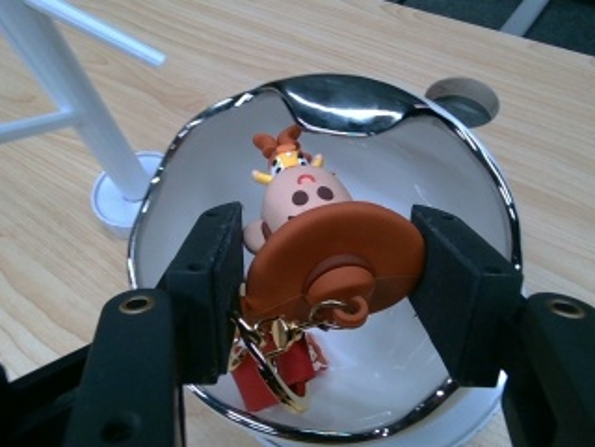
1. How far is the shiny metal bowl located at 346,92 from me, looking through this camera in centimeters?
12.9 centimeters
2. Is it more than 13 centimeters from the camera to the spot at pixel 235,53?
Yes
3. What's the distance from my viewpoint to the toy keychain located at 300,196 in centimeters?
9.8 centimeters
4. Give me the range from the camera to the white stand located at 75,84. (Unit: centimeters)
17.7 centimeters
5. Who is nearer to the camera, the spot at pixel 495,282 or the spot at pixel 517,110?
The spot at pixel 495,282
6. Would you say the spot at pixel 272,112 sits under 30 centimeters away from the camera?
Yes
7. What depth would a depth sensor at the camera report for the spot at pixel 569,45 in centimeters?
121.4 centimeters
8. how far away is the shiny metal bowl located at 346,92 from the white stand located at 75,84
(Unit: centimeters)
12.6 centimeters
